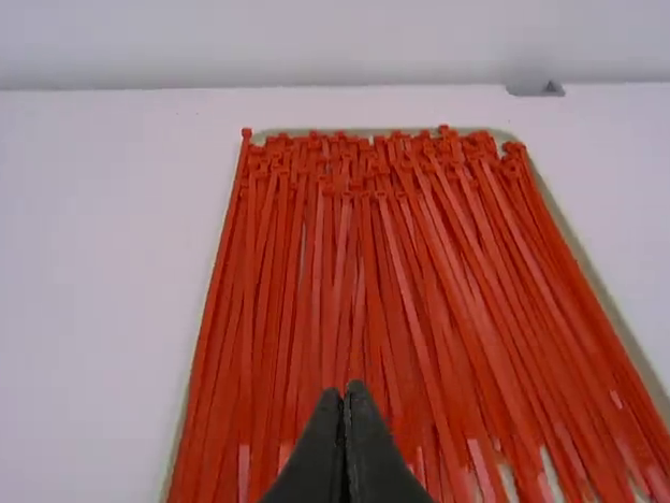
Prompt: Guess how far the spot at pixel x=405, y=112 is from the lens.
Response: 452mm.

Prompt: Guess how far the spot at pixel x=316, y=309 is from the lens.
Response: 263mm.

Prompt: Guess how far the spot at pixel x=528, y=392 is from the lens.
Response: 223mm.

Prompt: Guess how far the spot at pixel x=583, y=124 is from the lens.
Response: 435mm.

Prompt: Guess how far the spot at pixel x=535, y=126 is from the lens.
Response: 431mm.

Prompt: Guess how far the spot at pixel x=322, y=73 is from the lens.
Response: 508mm.

